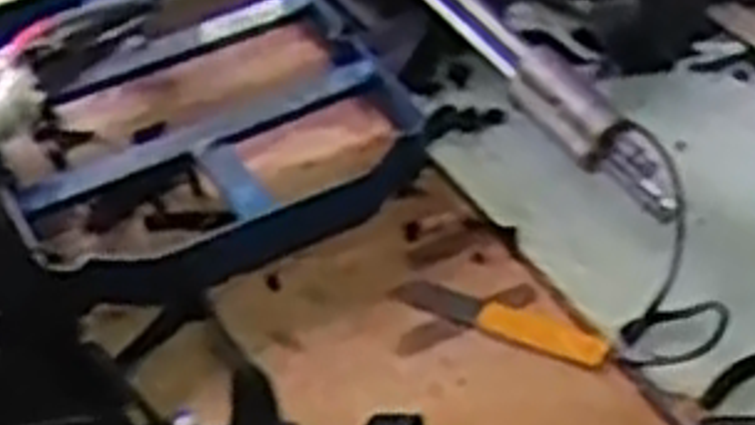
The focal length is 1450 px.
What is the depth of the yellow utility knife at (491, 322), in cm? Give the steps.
Edges: (400, 285), (609, 355)
Physical size across the line of sight ≈ 10.7 cm
Size in the image = √((609 - 400)² + (355 - 285)²) = 220 px
Depth = focal length · physical size / size in the image = 1450 · 10.7 / 220 = 70.5 cm
